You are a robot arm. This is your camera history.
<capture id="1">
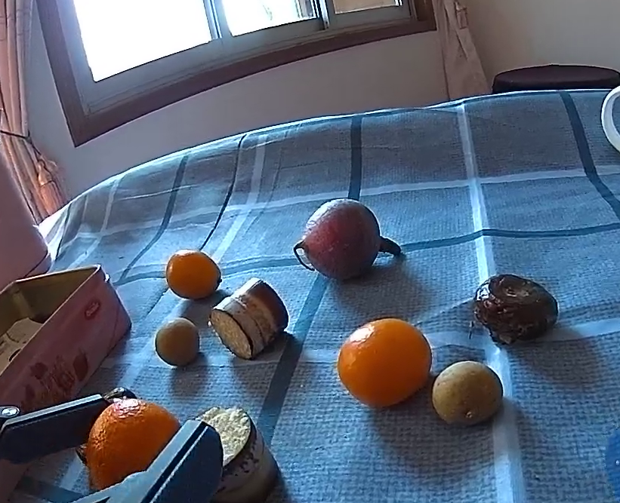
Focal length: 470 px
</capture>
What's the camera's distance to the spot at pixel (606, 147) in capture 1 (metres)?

approx. 0.344 metres

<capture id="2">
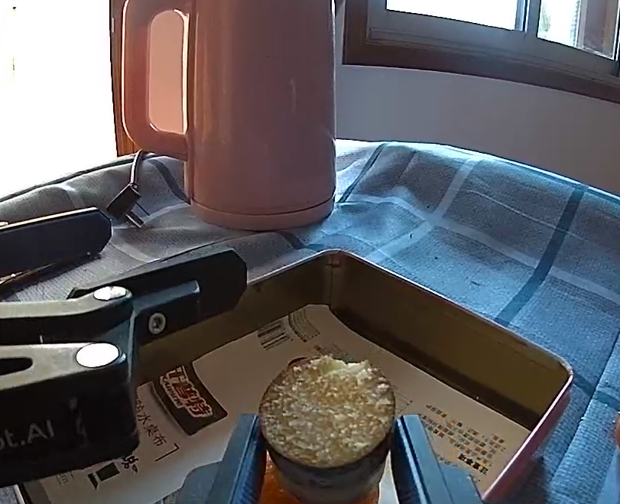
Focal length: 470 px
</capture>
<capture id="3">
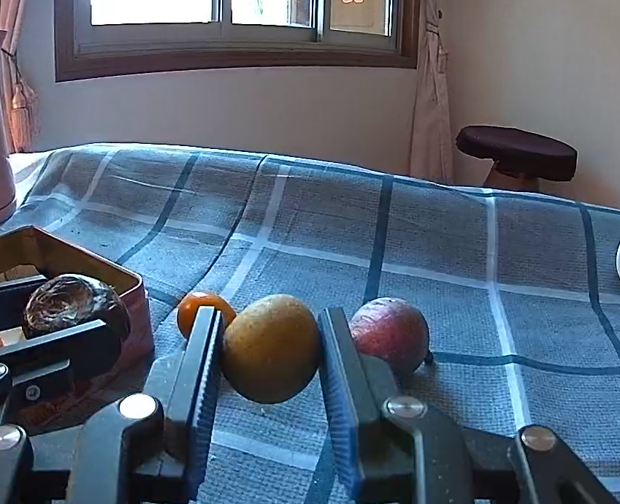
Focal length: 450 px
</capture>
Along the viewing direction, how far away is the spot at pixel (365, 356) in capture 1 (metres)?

approx. 0.185 metres

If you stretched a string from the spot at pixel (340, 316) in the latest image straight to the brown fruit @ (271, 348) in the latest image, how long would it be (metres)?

approx. 0.021 metres

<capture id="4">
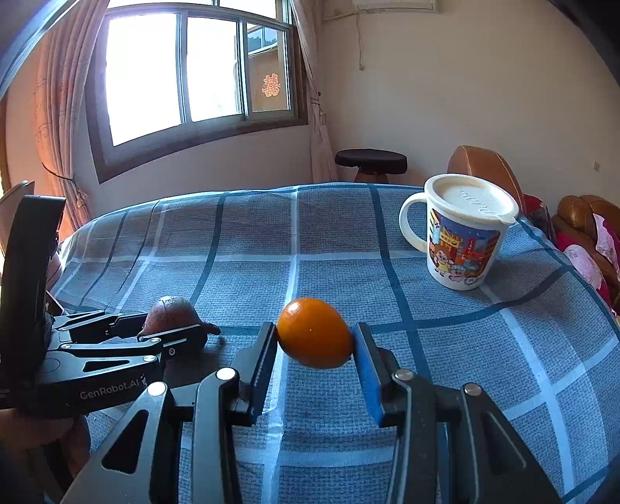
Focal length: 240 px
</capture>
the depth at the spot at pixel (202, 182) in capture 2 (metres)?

approx. 0.410 metres

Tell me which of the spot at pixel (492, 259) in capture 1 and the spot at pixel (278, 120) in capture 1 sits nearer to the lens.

the spot at pixel (492, 259) in capture 1

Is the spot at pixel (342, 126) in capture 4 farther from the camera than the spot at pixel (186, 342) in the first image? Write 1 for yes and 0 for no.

1

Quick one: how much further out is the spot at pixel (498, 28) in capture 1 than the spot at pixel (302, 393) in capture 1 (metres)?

approx. 1.996 metres

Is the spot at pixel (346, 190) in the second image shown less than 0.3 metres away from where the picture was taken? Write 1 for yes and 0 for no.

0

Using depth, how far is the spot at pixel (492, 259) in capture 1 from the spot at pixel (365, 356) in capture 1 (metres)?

approx. 0.120 metres

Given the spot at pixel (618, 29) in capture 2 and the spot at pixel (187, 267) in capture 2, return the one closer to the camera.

the spot at pixel (187, 267) in capture 2

